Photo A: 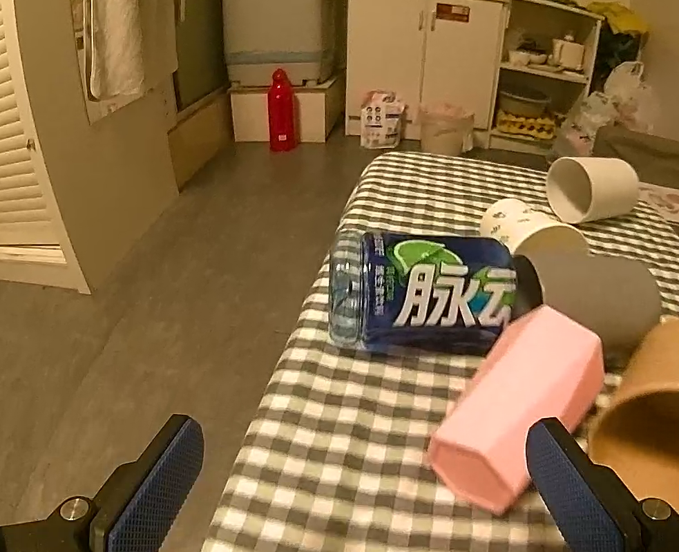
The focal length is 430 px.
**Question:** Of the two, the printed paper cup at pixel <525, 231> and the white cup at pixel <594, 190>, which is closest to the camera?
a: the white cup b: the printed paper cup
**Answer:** b

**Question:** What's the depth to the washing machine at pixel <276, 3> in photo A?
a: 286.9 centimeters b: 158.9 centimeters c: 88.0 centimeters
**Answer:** b

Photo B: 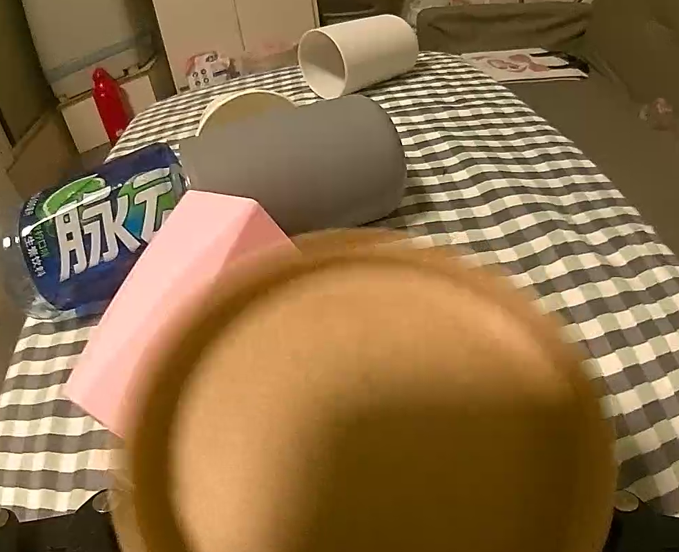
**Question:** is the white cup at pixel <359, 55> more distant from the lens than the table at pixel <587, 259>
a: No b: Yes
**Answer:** b

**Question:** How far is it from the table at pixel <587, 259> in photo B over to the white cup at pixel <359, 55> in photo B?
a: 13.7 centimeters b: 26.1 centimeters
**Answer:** b

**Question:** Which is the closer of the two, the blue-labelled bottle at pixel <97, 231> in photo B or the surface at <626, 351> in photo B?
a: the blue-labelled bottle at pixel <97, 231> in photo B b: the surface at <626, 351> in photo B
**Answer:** b

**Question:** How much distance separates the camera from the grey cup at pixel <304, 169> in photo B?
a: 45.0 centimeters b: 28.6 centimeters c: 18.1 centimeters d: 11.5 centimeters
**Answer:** c

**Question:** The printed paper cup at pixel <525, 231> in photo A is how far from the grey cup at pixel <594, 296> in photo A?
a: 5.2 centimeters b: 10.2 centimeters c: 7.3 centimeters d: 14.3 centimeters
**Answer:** c

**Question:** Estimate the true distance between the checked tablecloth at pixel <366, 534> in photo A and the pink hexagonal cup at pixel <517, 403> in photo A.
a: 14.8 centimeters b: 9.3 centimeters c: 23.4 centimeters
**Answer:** b

